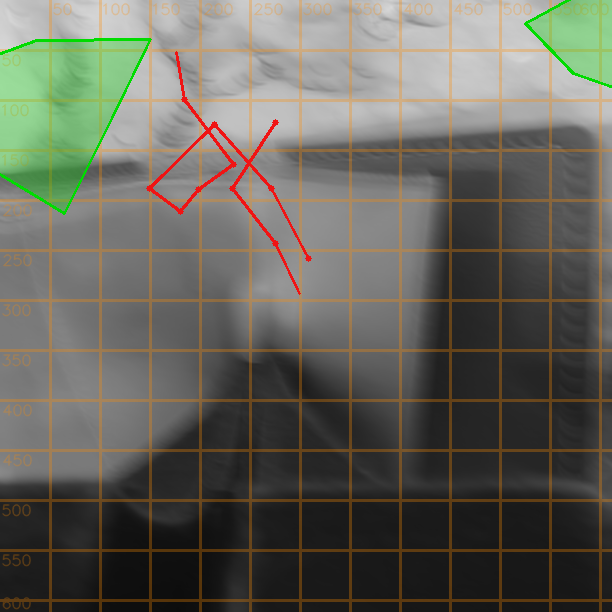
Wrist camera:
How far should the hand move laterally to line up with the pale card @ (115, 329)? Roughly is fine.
3 cm to the left
